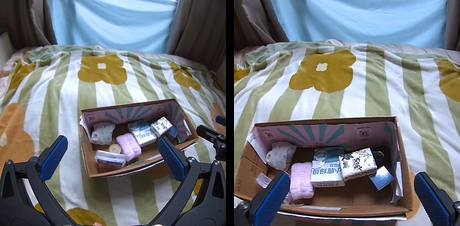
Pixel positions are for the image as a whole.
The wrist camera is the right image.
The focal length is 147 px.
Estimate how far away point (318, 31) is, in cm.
78.6
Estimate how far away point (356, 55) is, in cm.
53.0
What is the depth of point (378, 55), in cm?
53.0
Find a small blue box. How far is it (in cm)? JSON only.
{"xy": [381, 179], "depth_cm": 25.2}
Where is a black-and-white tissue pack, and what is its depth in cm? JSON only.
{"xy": [358, 163], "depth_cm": 25.5}
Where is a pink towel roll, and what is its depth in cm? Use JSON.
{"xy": [301, 180], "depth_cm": 27.0}
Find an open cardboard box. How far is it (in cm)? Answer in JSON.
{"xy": [399, 141], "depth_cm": 22.8}
